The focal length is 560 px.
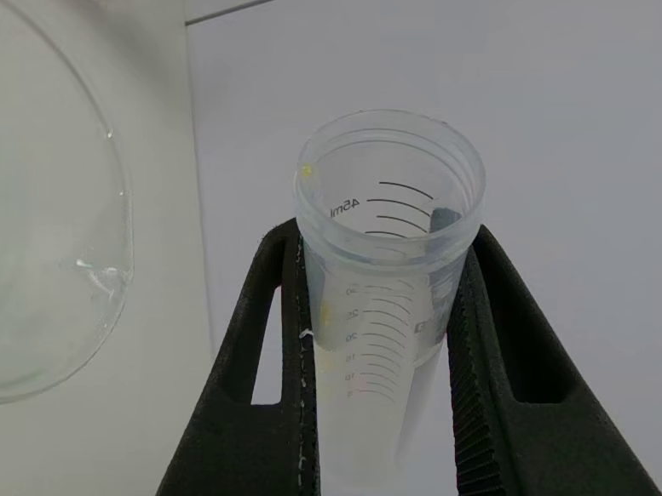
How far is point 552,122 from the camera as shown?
33.6 cm

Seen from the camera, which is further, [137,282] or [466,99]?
[466,99]

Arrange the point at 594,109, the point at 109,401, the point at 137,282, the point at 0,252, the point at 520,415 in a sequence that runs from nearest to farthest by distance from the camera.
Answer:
the point at 520,415 → the point at 0,252 → the point at 109,401 → the point at 137,282 → the point at 594,109

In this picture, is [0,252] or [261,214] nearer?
[0,252]

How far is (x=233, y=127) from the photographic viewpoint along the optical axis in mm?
399

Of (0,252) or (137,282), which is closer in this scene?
(0,252)

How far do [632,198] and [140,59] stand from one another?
31.1 centimetres

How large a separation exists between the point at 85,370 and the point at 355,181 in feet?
0.568

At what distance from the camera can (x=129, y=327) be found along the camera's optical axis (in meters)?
0.296

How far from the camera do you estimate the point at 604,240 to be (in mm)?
320

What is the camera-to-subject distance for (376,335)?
148mm

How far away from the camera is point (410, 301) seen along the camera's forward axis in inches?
5.40

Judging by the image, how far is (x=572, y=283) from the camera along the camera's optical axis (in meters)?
0.322

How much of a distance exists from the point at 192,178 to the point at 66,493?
0.223 m

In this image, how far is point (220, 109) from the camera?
0.405 metres

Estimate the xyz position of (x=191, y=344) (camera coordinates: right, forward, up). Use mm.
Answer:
(-89, 352, -61)

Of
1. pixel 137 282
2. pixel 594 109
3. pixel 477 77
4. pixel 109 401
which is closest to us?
pixel 109 401

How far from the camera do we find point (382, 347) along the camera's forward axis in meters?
0.152

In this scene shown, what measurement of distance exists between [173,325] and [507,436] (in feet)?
0.880

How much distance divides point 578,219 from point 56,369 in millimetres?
287

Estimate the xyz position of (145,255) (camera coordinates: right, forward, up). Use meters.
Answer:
(-0.108, 0.322, -0.005)

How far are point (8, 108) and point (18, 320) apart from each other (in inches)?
3.67

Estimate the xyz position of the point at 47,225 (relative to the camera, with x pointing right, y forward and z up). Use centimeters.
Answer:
(-13.0, 25.3, 1.0)
